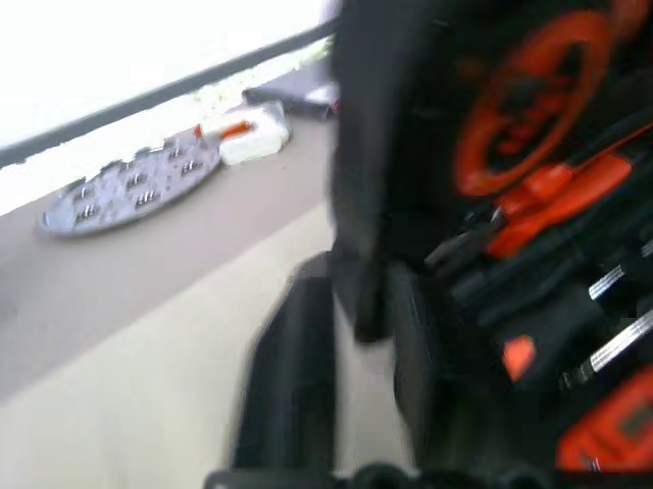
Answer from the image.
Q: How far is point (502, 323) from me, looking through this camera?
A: 0.115 m
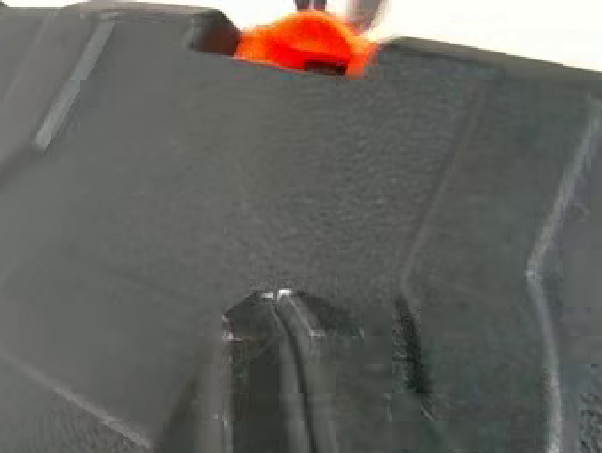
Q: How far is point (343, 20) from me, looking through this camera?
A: 0.127 m
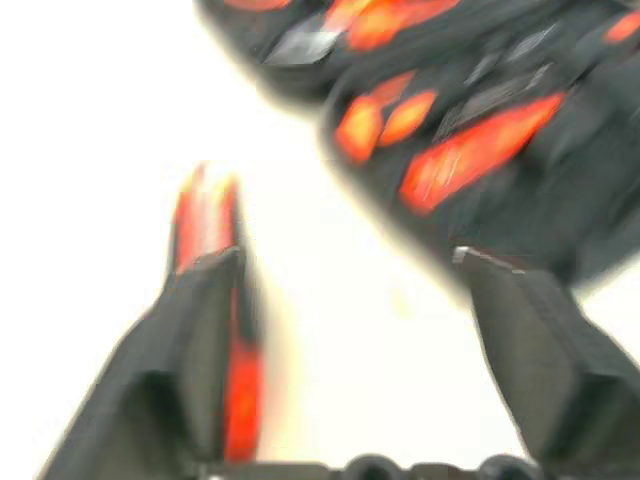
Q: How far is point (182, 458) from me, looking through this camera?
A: 0.068 m
